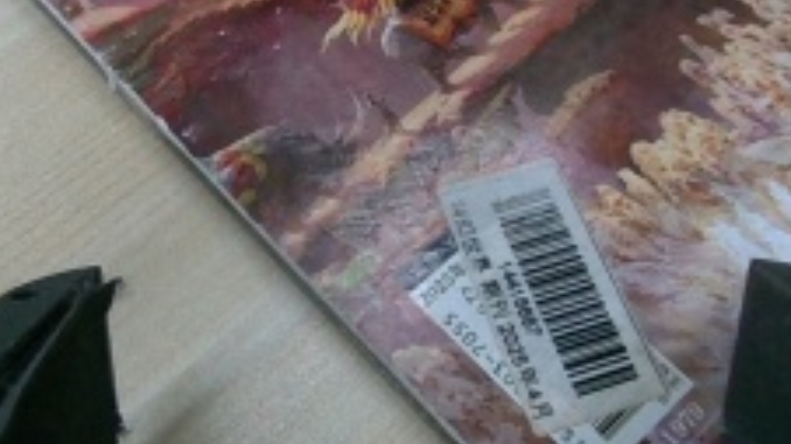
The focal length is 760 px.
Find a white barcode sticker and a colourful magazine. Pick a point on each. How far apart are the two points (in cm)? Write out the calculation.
White barcode sticker: at (554, 309), depth: about 10.7 cm
Colourful magazine: at (754, 29), depth: about 12.8 cm
Gap across the image: about 6.1 cm
Depth gap = 12.8 - 10.7 = 2.1 cm
Distance = sqrt(gap across the image^2 + depth gap^2) = sqrt(6.1^2 + 2.1^2) = 6.5 cm
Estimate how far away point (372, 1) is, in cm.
13.6
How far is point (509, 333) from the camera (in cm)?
10.6
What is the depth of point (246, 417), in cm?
10.9
